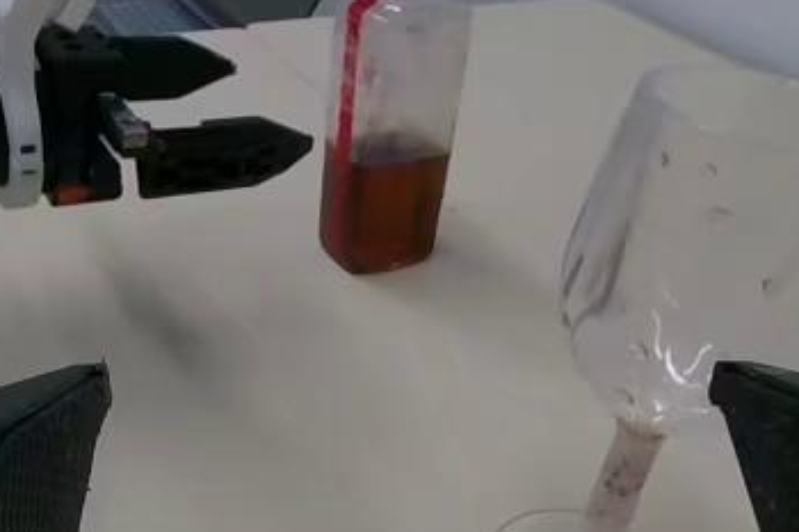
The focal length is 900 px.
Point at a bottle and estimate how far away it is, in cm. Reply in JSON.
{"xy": [402, 44], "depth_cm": 38.4}
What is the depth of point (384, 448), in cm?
35.1
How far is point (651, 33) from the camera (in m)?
0.80
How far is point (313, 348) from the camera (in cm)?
40.2
